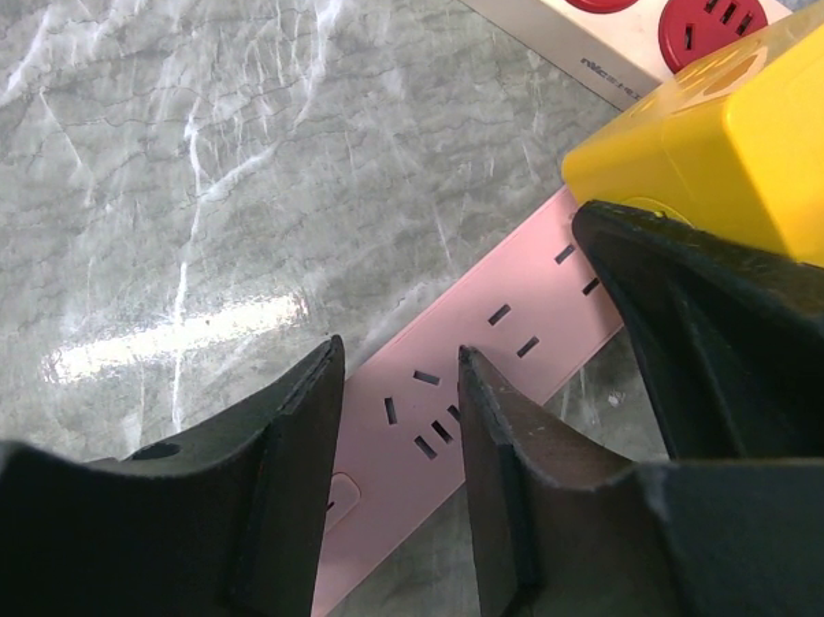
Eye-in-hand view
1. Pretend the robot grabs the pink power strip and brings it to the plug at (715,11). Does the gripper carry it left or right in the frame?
Right.
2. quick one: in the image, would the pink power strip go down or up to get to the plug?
Up.
